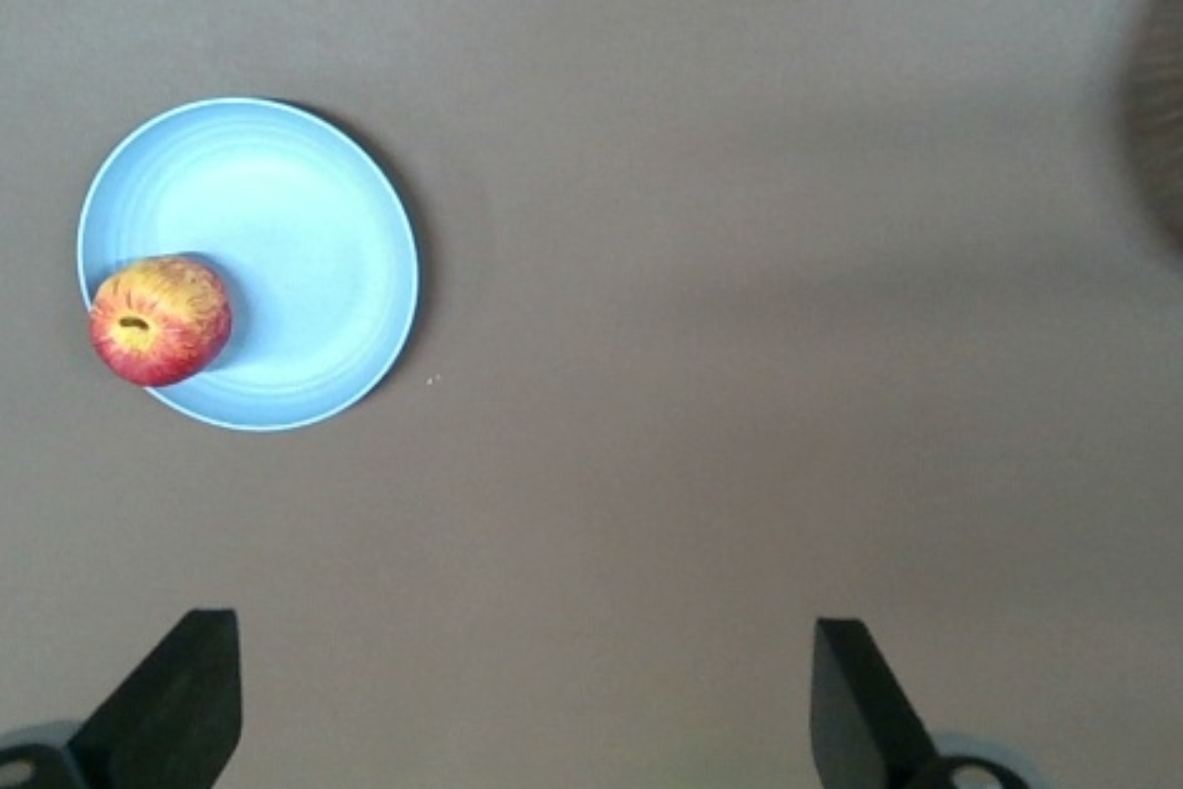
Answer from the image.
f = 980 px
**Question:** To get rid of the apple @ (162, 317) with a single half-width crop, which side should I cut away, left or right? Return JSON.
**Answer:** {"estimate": "left"}

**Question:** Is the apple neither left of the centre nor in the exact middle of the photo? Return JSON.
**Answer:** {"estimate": "no"}

